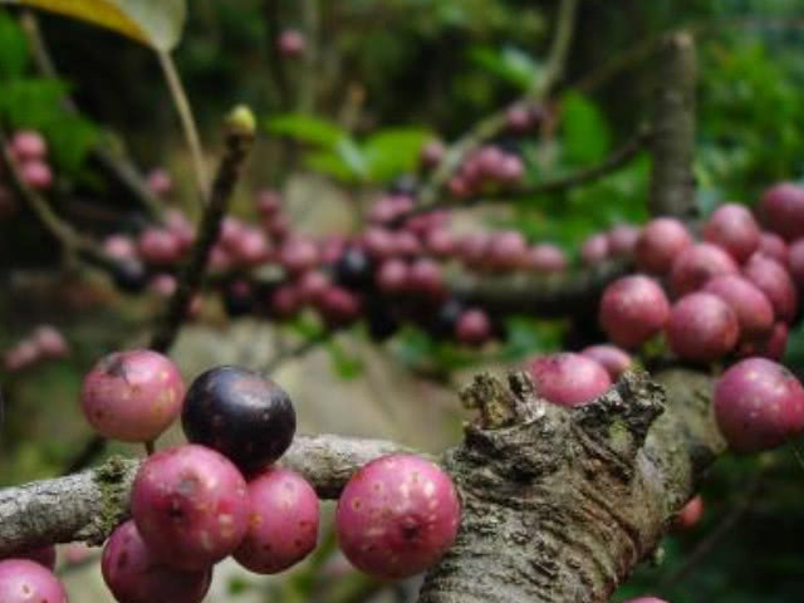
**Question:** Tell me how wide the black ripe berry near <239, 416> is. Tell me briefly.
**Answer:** I'd say 0.01 m.

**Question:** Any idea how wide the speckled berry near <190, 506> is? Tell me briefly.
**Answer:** Approximately 0.01 m.

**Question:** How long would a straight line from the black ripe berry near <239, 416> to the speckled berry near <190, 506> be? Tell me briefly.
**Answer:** Looks like 0.01 m.

